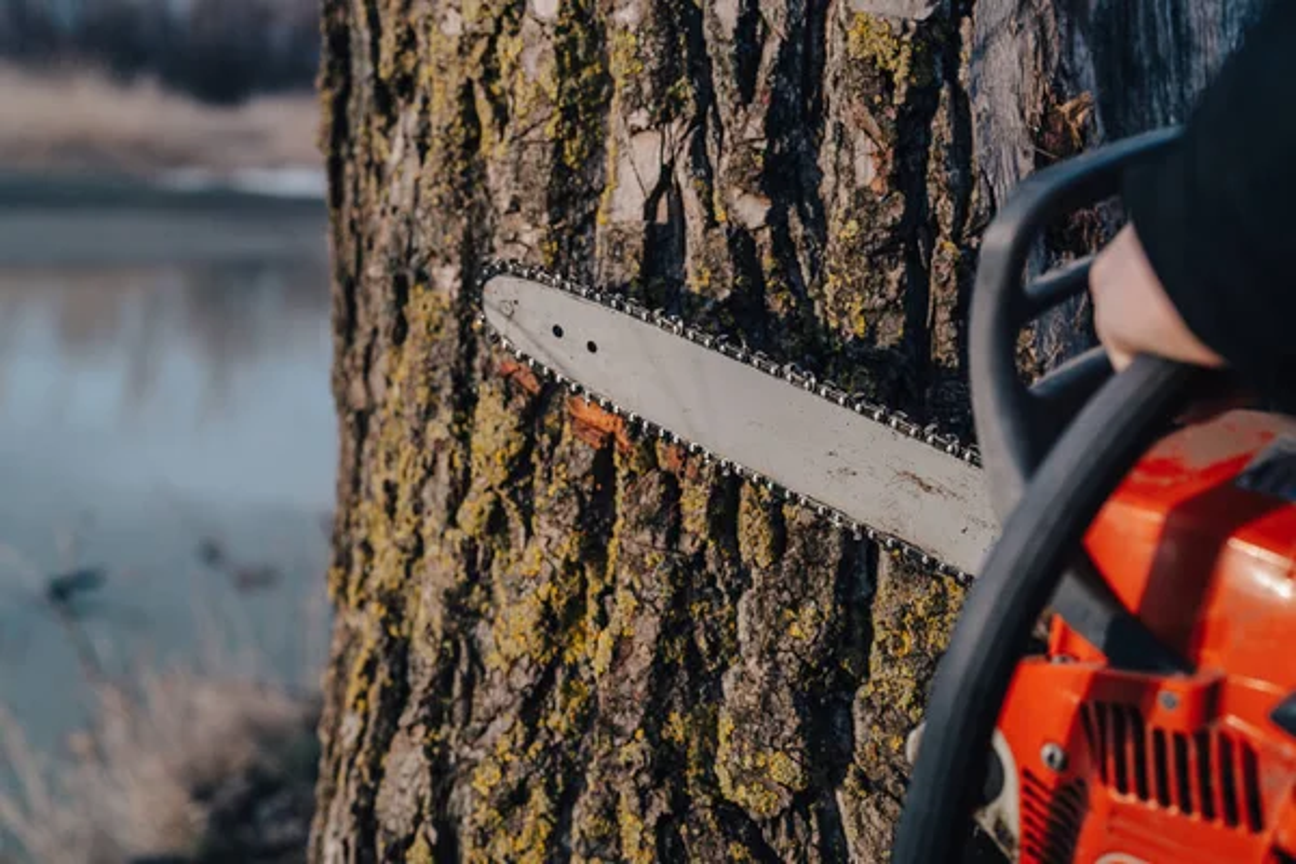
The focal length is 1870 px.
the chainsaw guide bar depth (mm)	1091
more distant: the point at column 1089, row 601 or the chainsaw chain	chainsaw chain
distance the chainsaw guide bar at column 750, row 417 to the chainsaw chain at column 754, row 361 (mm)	36
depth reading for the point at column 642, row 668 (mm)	1108
